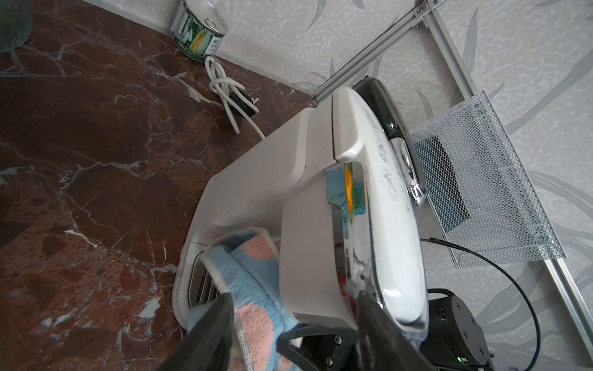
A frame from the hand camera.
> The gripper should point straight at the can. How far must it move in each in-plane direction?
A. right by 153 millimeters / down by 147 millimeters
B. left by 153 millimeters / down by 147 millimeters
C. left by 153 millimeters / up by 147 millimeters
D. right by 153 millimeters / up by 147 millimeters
C. left by 153 millimeters / up by 147 millimeters
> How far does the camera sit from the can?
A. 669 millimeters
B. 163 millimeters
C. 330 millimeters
C. 330 millimeters
